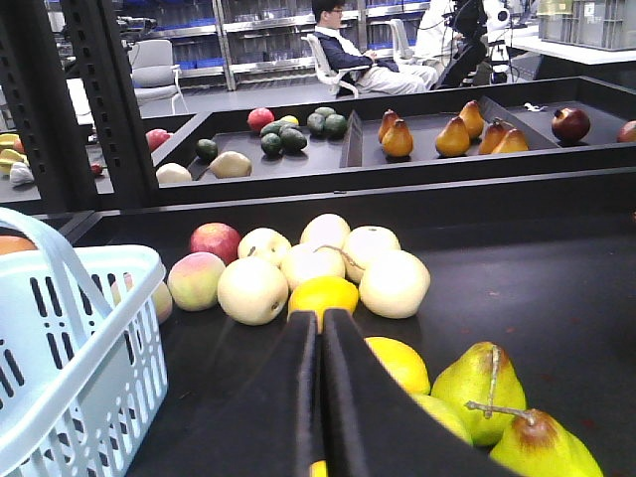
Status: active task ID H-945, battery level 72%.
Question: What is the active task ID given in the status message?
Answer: The active task ID is H-945.

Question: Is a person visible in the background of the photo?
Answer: Yes, a seated person is partly visible in the background.

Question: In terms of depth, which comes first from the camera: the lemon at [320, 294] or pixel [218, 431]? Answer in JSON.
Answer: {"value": "pixel [218, 431]"}

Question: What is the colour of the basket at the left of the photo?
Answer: White

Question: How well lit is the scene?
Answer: Brightly and clearly lit

